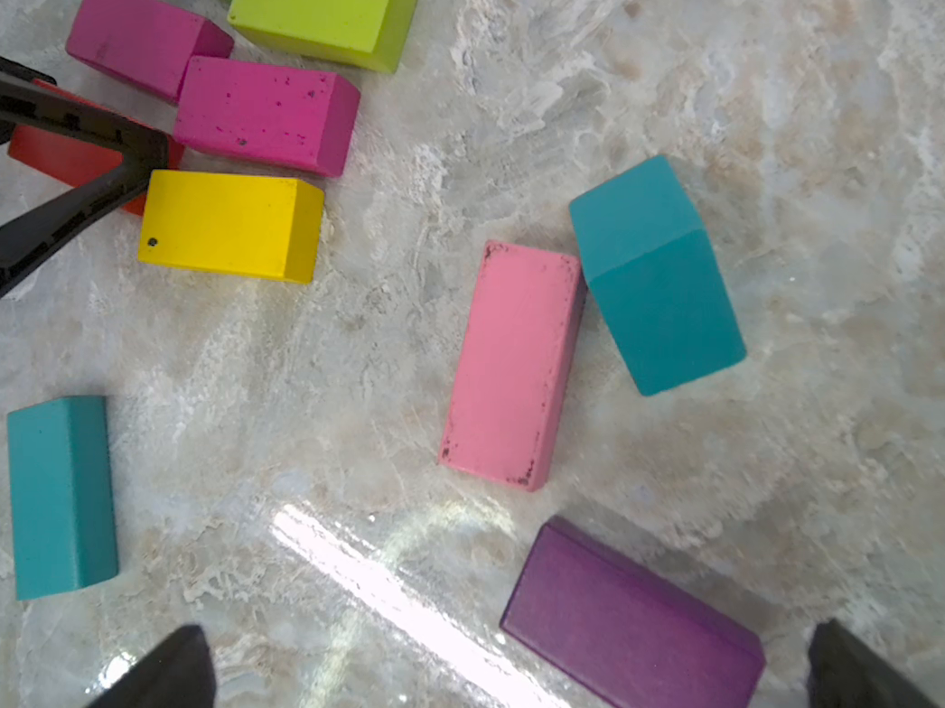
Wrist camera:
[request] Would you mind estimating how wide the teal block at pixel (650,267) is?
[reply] roughly 1.2 inches
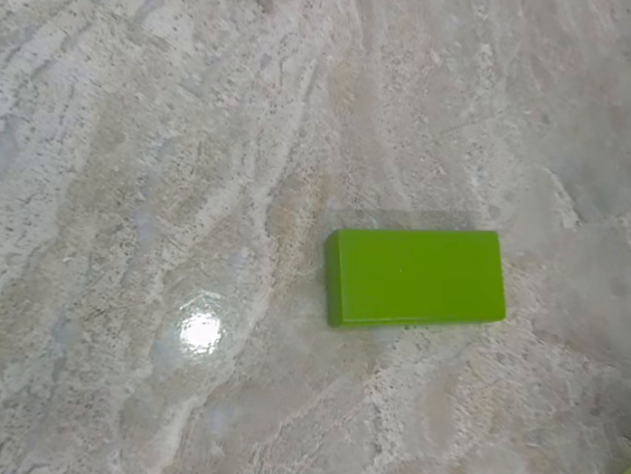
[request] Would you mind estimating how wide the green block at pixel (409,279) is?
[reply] roughly 1.1 inches
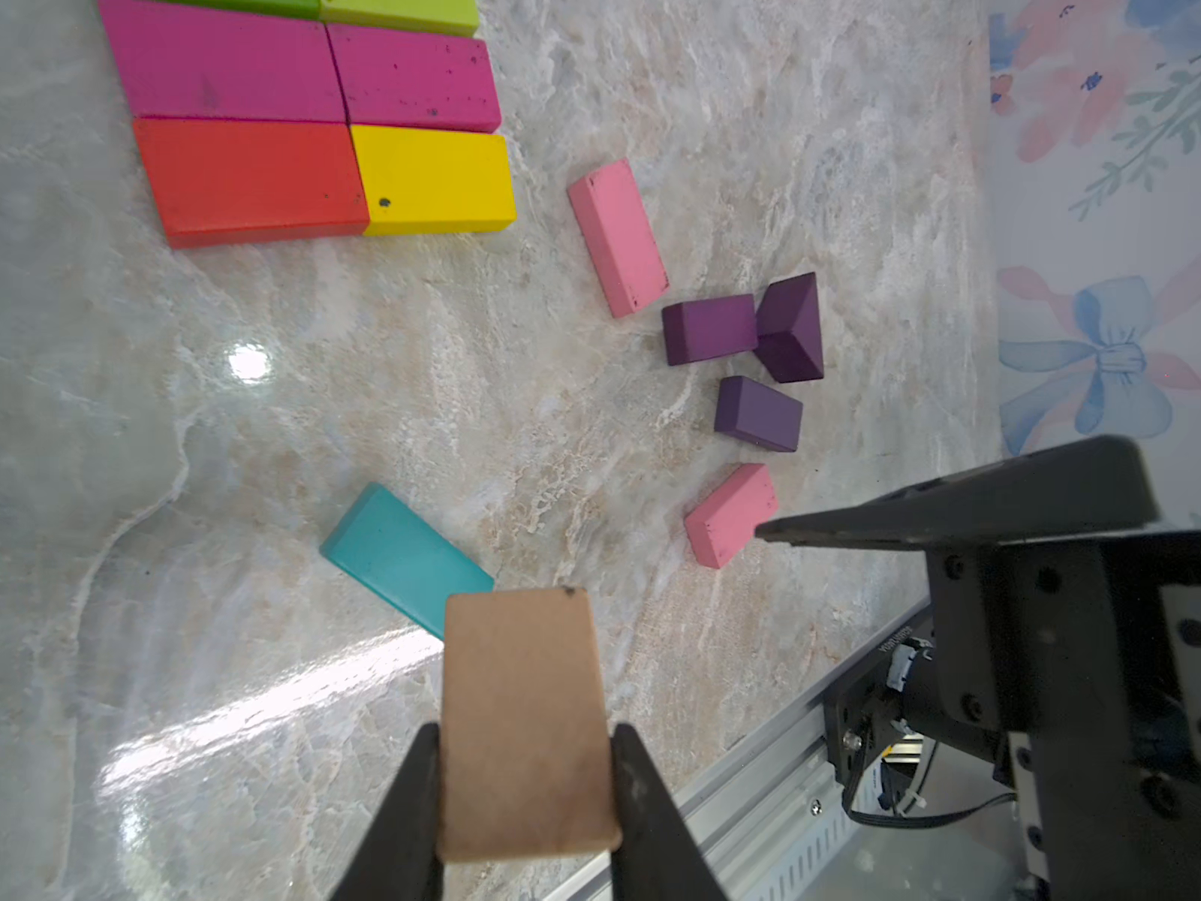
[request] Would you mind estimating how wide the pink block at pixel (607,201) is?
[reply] roughly 1.2 inches
